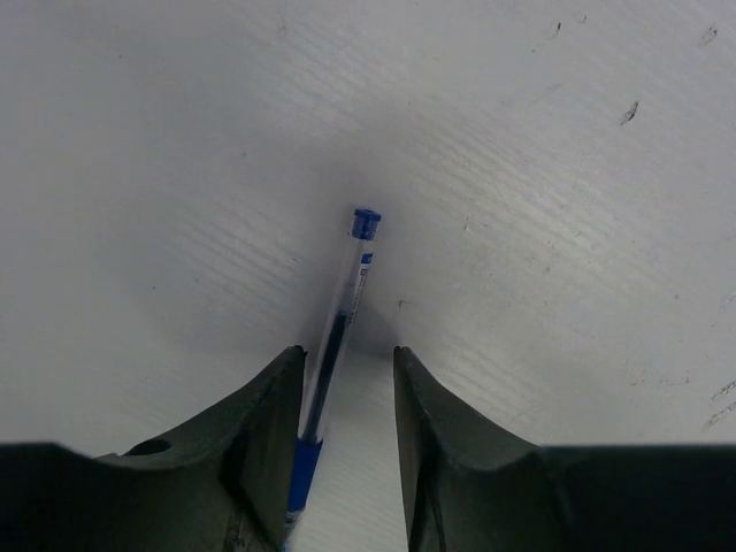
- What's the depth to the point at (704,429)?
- Around 0.163 m.
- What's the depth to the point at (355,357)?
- Around 0.153 m.
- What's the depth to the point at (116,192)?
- Around 0.137 m.
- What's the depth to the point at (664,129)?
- Around 0.131 m.
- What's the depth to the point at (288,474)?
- Around 0.119 m.
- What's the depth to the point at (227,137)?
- Around 0.132 m.
